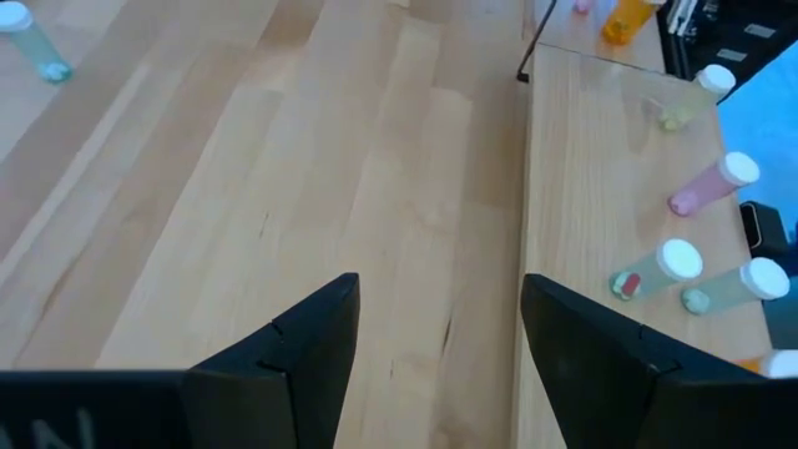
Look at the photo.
[INFO] the bottle at [732, 172] offset from the fingertips along pointing direction (millimeters): 191
[INFO] lens-to-white cap at [680, 261] distance (millimeters): 250
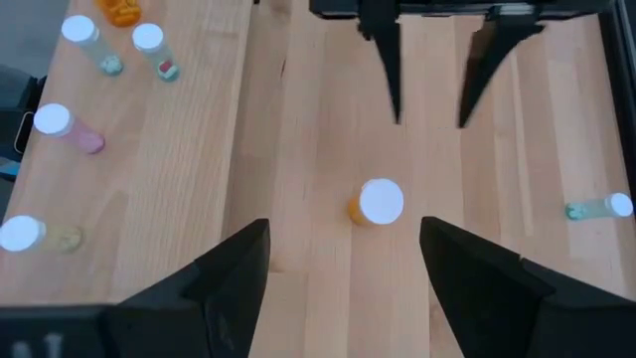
[INFO] the cap at [23, 230] offset from the fingertips along pointing direction (millimeters): 113
[INFO] lens-to-small pink bottle at [56, 123] distance (millimeters): 260
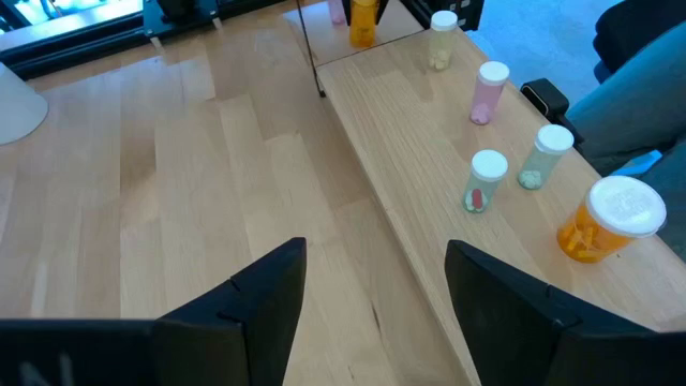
[INFO] the white cap at [625, 204] offset from the fingertips along pointing direction (millimeters): 120
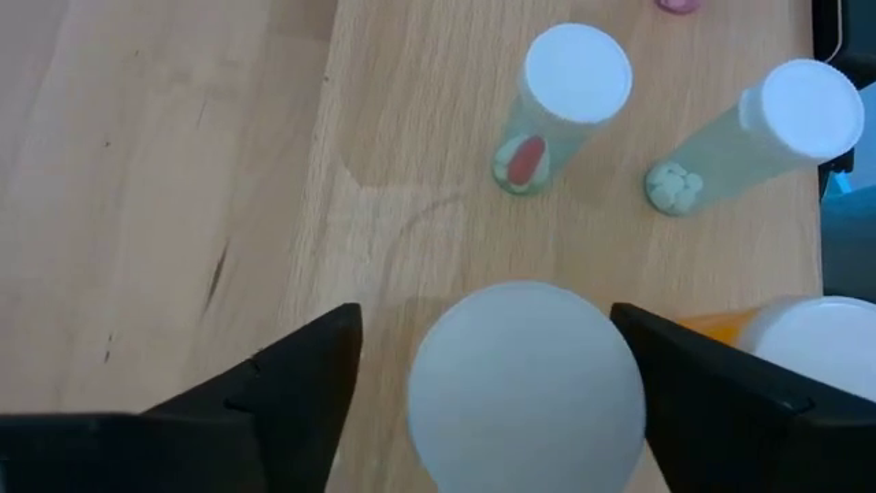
[INFO] the bottle at [576, 73] offset from the fingertips along pointing direction (millimeters): 17
